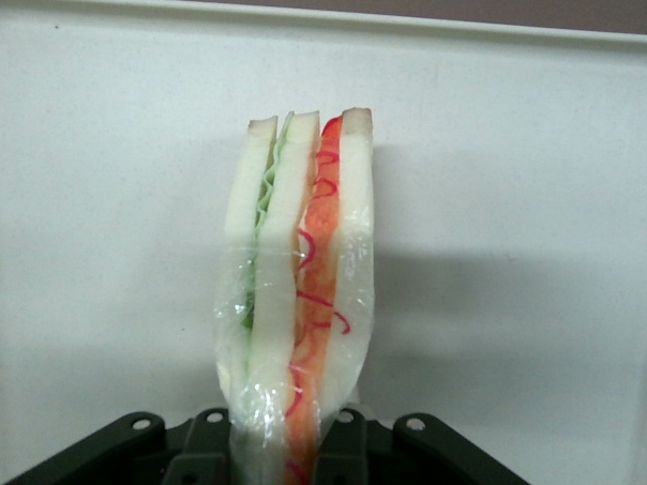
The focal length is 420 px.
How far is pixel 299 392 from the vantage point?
107 mm

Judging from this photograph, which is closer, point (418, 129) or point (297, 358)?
point (297, 358)

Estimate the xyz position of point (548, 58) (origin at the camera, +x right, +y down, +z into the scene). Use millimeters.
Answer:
(108, -89, 200)

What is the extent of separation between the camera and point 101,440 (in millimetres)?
104

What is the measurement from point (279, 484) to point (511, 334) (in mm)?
161

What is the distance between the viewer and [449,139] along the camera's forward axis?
20.4cm

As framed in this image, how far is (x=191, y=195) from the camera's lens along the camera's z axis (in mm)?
206

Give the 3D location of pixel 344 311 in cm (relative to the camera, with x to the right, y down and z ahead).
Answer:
(0.6, 1.9, 11.6)

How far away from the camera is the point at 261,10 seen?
7.70 inches

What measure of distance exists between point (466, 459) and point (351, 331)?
0.136 feet

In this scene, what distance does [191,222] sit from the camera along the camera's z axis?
20.7 cm

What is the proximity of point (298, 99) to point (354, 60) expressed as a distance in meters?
0.032

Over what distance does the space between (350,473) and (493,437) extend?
6.82 inches

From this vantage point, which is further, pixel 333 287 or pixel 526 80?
pixel 526 80

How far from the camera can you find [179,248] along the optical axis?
0.685 ft

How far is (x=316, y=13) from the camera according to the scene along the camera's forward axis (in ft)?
0.643

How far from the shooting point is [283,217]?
12.4 cm

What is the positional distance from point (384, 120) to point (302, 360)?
0.133m

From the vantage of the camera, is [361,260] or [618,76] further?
[618,76]

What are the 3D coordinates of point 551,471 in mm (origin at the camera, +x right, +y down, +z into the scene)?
(127, 128, 228)

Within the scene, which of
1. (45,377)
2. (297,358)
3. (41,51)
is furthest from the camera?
(45,377)

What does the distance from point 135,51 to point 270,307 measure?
0.154 metres

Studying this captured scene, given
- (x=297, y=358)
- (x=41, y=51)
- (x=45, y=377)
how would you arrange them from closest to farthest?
(x=297, y=358), (x=41, y=51), (x=45, y=377)
